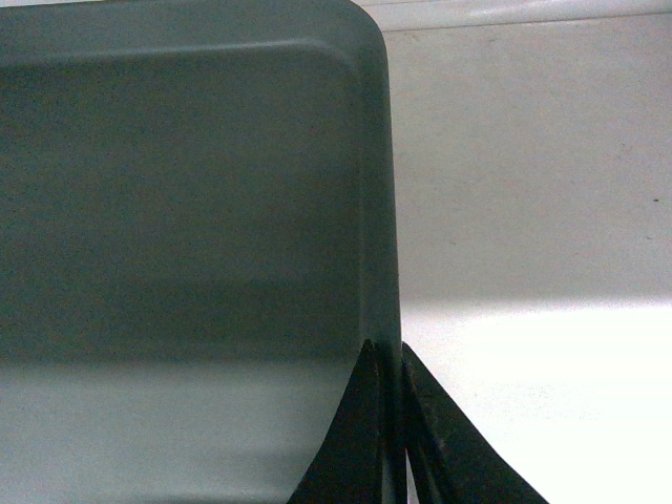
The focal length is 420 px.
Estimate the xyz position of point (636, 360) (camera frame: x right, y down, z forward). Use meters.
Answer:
(0.130, 0.045, 0.184)

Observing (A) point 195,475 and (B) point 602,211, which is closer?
(A) point 195,475

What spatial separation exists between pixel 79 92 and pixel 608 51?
1.011ft

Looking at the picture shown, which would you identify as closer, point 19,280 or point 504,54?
point 19,280

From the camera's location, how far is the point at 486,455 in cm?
6.6

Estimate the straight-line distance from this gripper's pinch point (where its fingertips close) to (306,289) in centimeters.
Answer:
2.8

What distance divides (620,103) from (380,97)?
0.705 feet

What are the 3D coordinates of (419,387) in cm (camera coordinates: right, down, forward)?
(1.5, 2.5, 8.1)

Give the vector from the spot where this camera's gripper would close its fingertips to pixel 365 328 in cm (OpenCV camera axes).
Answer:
(-0.3, -0.6, 0.4)

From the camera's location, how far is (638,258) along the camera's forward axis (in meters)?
0.207

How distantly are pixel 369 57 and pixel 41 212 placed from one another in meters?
0.117

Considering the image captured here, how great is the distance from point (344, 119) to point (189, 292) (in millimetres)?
74

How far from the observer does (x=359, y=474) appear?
0.062 m

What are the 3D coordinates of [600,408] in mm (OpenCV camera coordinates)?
(108, 64, 176)

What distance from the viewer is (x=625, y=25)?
286mm

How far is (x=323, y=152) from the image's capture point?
5.32 inches

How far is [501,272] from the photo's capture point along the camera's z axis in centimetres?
21.0

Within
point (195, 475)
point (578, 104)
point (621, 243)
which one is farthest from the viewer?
point (578, 104)

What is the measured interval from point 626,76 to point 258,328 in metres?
0.289

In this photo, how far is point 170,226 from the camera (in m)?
0.127

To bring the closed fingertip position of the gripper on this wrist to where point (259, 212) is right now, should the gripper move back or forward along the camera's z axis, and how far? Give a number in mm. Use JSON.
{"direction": "forward", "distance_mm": 26}

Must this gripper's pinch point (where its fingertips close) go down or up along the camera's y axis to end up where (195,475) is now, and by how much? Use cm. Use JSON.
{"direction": "down", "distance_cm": 2.8}

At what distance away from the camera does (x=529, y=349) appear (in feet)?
0.625

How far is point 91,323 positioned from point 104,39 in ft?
0.365

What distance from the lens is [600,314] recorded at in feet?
0.642

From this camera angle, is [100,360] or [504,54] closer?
[100,360]

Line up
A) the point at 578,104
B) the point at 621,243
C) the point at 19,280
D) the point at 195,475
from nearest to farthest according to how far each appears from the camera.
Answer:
the point at 195,475 < the point at 19,280 < the point at 621,243 < the point at 578,104
